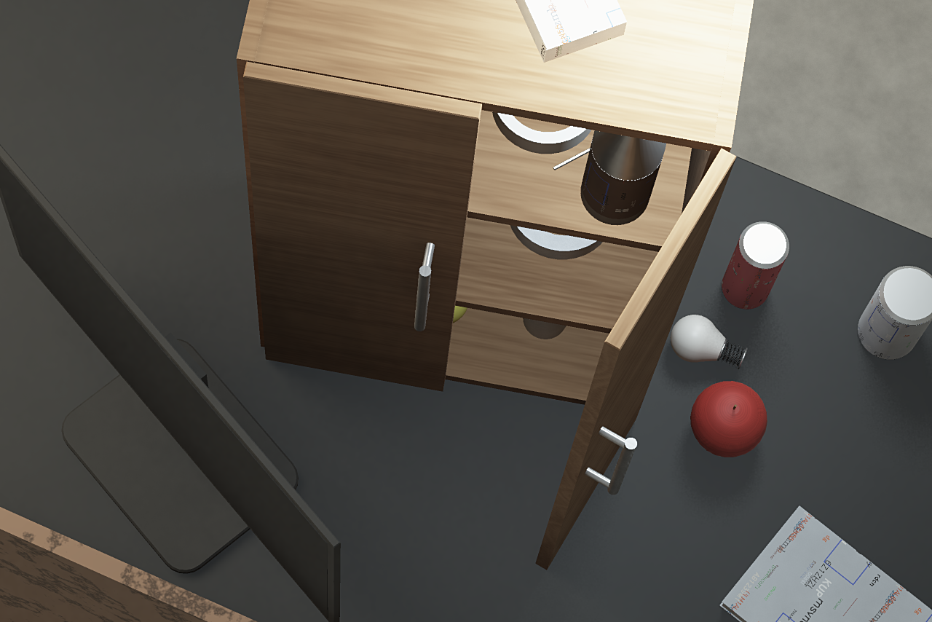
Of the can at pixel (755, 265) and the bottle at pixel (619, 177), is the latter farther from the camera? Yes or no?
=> No.
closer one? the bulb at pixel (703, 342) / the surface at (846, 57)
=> Looking at the bulb at pixel (703, 342) and the surface at (846, 57), what sits nearer the lens is the bulb at pixel (703, 342).
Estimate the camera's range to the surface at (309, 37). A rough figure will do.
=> In this image, the depth of the surface at (309, 37) is roughly 2.0 m.
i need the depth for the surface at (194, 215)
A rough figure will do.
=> From where the picture was taken, the surface at (194, 215) is about 2.7 m away.
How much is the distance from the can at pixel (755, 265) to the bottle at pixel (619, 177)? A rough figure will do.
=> Between the can at pixel (755, 265) and the bottle at pixel (619, 177), the distance is 0.5 m.
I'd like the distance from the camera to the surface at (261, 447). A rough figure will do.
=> The camera is separated from the surface at (261, 447) by 2.6 m.
